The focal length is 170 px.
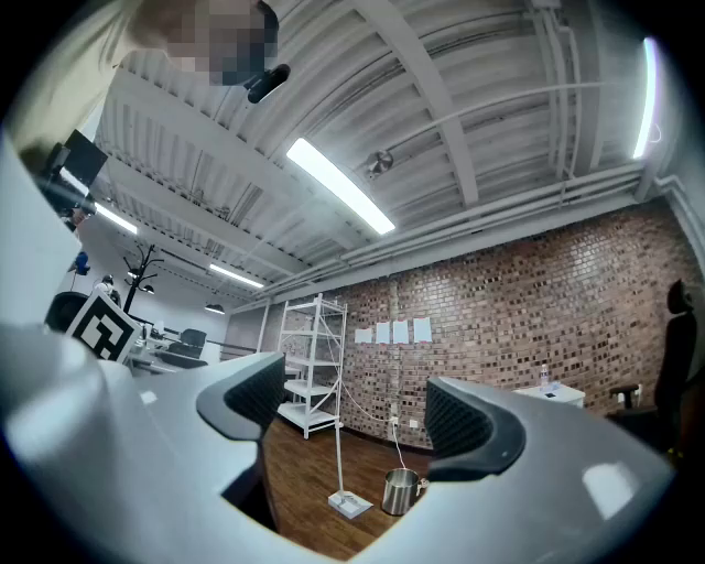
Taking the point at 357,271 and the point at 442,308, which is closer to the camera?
the point at 442,308

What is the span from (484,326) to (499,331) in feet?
0.561

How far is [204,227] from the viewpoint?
2107mm

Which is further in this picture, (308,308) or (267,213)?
(308,308)

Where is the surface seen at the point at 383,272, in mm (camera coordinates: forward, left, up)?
(2631, -501, 61)

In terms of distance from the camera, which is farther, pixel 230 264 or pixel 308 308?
pixel 230 264

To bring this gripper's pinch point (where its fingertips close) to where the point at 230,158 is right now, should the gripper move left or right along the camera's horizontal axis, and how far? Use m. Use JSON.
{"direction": "left", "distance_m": 1.189}

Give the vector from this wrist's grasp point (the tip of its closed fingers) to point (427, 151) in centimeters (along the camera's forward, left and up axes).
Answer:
(126.7, -77.1, 132.1)

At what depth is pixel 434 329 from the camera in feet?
5.955

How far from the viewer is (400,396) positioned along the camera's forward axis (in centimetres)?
172.7

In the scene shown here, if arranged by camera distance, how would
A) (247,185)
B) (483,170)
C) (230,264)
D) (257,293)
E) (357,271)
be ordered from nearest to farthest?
(483,170) → (247,185) → (357,271) → (230,264) → (257,293)

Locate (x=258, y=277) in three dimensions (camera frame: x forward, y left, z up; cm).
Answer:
(456.1, 279.1, -1.8)

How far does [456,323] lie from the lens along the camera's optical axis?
1.684 meters

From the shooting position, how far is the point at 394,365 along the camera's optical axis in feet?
6.362

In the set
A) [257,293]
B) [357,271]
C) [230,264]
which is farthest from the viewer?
[257,293]

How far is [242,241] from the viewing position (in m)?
2.614

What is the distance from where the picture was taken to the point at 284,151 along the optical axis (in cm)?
147.1

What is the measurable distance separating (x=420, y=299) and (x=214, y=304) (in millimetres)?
6111

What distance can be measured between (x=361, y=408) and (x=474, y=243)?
265.5 centimetres

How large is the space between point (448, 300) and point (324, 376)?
2268 millimetres

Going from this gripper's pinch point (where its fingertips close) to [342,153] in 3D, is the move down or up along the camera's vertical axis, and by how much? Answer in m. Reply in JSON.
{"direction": "up", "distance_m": 1.327}

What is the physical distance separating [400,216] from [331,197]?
999 mm

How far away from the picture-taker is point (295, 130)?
1272 millimetres

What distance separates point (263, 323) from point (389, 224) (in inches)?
175.45

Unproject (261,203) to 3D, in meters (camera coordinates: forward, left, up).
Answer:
(2.126, 1.313, 1.059)

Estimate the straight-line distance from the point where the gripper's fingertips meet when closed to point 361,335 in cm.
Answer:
247.5

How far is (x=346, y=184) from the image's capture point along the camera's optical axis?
122.1 cm
